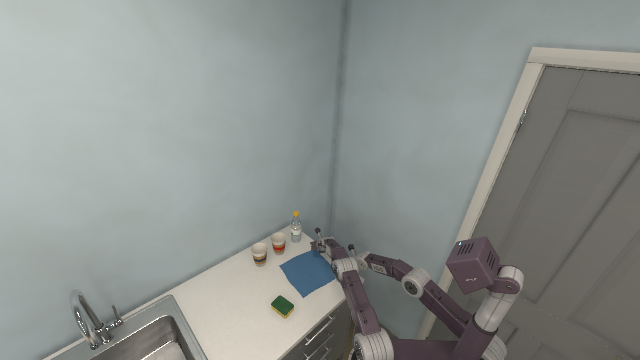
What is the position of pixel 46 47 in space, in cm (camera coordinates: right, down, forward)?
(-76.2, -36.9, 72.4)

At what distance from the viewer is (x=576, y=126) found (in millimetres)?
922

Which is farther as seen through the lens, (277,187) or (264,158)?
(277,187)

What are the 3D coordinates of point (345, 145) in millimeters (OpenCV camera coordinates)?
(171, -231, 1738)

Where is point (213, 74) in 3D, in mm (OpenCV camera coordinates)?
(-435, -431, 1062)

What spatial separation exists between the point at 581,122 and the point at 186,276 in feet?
5.94

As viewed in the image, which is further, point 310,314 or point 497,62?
point 310,314

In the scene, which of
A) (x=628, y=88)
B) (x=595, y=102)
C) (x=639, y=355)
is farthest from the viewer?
(x=639, y=355)

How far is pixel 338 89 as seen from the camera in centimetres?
161.4

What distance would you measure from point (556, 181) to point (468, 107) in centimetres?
44.0

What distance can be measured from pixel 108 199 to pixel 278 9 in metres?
1.04

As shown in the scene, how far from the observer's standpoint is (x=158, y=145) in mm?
1019

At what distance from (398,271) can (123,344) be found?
1.19m

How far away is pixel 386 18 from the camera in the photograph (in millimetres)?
1273

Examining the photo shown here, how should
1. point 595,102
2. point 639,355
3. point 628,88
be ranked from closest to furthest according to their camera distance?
point 628,88 → point 595,102 → point 639,355

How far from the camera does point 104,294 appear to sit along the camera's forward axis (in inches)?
42.98

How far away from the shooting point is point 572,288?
1082 mm

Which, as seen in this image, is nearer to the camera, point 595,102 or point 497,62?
point 595,102

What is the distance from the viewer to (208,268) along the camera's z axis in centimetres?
143.1

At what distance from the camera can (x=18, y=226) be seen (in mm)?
824

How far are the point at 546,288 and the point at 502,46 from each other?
1.05 meters

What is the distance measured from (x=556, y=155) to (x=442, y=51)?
0.61 metres

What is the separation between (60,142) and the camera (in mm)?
818
